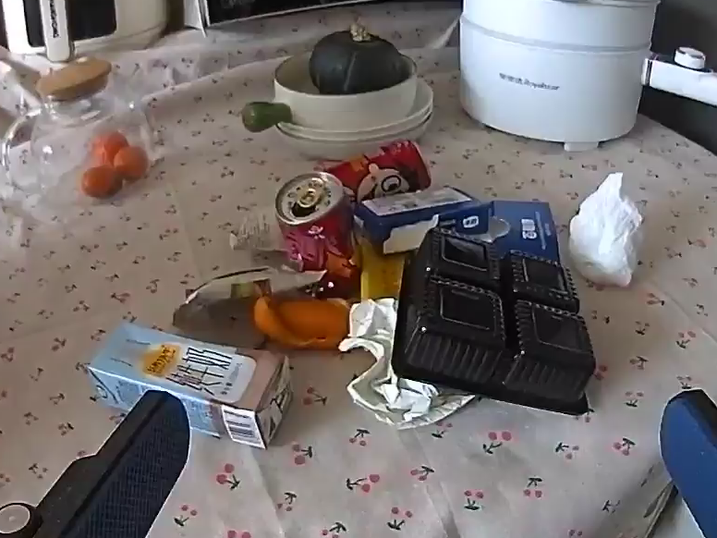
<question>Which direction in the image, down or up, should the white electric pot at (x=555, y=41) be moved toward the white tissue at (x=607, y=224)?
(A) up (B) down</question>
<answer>(B) down</answer>
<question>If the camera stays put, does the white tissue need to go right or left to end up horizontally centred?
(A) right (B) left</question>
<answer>(B) left</answer>
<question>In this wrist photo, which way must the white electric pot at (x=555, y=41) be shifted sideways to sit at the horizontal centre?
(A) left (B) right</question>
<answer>(A) left</answer>
